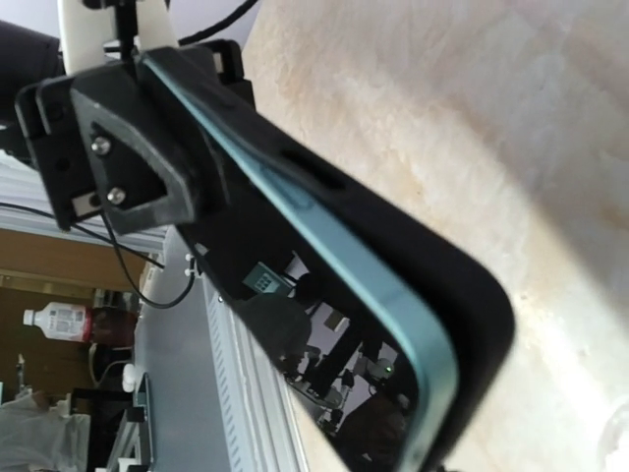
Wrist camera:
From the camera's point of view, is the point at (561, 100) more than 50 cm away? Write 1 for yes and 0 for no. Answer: 0
